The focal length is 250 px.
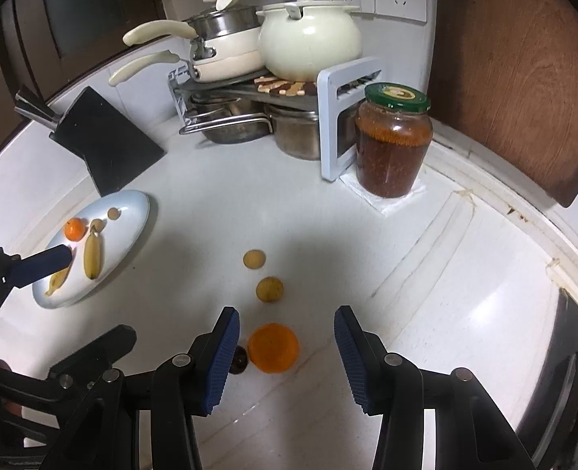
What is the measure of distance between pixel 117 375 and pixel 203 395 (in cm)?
3.2

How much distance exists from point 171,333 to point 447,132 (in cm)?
48.6

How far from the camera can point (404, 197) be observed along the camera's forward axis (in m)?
0.329

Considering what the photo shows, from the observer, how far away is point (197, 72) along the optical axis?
359mm

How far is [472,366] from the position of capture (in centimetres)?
18.1

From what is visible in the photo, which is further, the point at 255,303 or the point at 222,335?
the point at 255,303

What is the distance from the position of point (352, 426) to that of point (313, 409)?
41 mm

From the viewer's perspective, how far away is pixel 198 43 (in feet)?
1.049

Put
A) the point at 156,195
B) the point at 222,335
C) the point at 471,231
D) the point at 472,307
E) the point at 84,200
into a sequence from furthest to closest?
1. the point at 84,200
2. the point at 156,195
3. the point at 471,231
4. the point at 472,307
5. the point at 222,335

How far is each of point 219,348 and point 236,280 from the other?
197 mm

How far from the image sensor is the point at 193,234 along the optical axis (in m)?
0.329

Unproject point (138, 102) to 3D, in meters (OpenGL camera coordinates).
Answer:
(-0.348, 0.313, -0.444)

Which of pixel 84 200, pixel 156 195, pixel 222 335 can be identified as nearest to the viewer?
pixel 222 335

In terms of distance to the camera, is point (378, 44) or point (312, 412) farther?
point (378, 44)

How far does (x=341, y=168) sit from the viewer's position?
13.89 inches

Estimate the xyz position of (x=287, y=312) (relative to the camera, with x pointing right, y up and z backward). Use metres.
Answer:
(-0.001, -0.080, -0.248)

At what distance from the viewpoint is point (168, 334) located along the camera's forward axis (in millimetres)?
241

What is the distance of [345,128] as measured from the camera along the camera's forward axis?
1.052 ft

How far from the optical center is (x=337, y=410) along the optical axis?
7.14 inches

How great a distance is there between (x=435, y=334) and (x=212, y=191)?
14.46 inches

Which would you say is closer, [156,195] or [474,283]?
[474,283]

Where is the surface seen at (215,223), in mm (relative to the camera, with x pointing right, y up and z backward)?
(-103, 17, -338)

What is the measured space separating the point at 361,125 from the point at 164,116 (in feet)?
1.606
